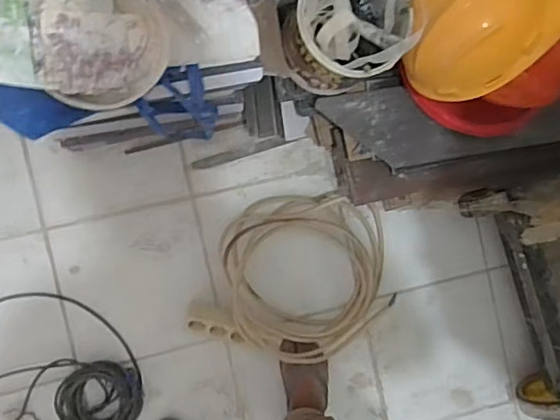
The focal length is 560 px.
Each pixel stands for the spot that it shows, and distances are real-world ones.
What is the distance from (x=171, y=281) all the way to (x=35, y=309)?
10.87 inches

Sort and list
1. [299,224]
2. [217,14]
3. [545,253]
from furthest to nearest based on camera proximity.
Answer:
[299,224] > [545,253] > [217,14]

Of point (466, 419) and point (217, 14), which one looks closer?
point (217, 14)

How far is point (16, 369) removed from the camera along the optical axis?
1143 millimetres

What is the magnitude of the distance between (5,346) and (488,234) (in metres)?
1.058

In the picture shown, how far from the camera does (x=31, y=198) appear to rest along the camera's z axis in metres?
1.153

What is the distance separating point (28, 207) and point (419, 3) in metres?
0.841

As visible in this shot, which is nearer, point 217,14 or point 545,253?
point 217,14

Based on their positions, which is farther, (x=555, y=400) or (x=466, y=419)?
(x=466, y=419)

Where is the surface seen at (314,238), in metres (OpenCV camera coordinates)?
(0.076, 0.063, 1.219)

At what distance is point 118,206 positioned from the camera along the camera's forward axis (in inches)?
46.39

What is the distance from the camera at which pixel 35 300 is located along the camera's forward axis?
1.142 meters

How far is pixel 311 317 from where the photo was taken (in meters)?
1.216

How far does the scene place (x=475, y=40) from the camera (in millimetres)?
868

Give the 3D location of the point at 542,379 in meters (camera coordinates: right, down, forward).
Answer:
(0.564, 0.365, 1.207)

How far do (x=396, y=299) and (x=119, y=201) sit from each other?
0.641m

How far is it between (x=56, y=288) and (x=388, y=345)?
2.354 feet

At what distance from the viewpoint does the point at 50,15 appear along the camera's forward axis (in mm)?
686

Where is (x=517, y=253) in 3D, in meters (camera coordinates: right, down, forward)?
(0.490, 0.090, 1.159)

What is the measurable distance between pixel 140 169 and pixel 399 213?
1.862ft

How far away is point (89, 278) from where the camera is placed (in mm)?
1164

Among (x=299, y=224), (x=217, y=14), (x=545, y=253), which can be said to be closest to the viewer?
(x=217, y=14)

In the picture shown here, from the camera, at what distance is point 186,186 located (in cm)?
119.8
